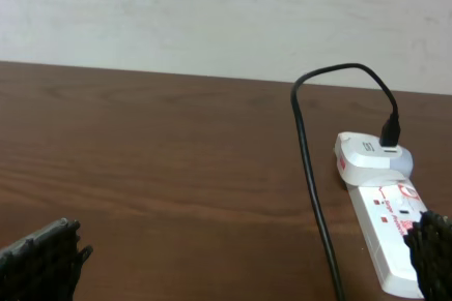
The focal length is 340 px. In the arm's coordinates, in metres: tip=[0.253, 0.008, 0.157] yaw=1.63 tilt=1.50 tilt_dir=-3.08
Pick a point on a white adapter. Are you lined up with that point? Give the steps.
White adapter: pixel (375, 168)
Where the gripper would land if it went straight down: below the image
Error right in the image ≈ 0.137 m
Error up in the image ≈ 0.203 m
Image right, in the arm's axes = (cos(yaw), sin(yaw)) = (cos(1.63), sin(1.63)) = (-0.059, 0.998)
Image up, in the arm's axes = (-sin(yaw), cos(yaw)) = (-0.998, -0.059)
Move = error right × image right + error up × image up = 0.137 × (-0.059, 0.998) + 0.203 × (-0.998, -0.059) = (-0.211, 0.125) m
Goal = tip + move = (0.253, 0.008) + (-0.211, 0.125) = (0.042, 0.133) m
Length of the move = √((-0.211)² + 0.125²) = 0.245 m
Lined up (within 0.02 m)? 0.245 ≥ 0.02, so no
